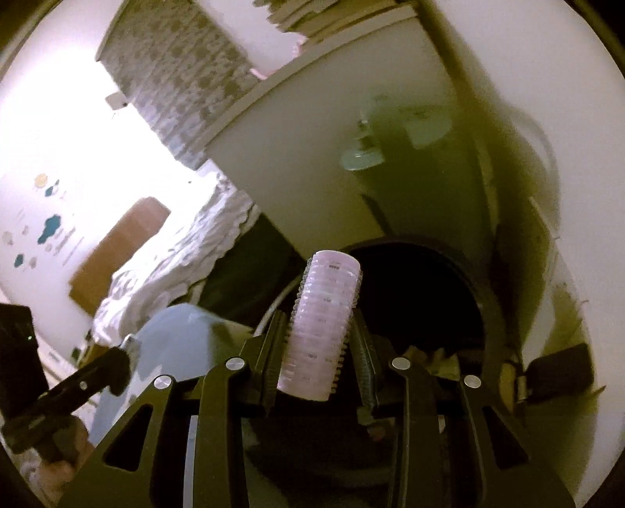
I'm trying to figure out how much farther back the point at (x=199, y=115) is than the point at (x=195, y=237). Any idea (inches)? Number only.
9.0
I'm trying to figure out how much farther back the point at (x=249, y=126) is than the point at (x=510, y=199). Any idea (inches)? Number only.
5.5
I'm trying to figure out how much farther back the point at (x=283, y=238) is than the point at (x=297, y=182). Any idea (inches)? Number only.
19.7
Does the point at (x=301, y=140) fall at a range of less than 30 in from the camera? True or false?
True
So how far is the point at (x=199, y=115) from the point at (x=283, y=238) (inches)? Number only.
58.7
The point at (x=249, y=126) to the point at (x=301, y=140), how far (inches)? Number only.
4.8
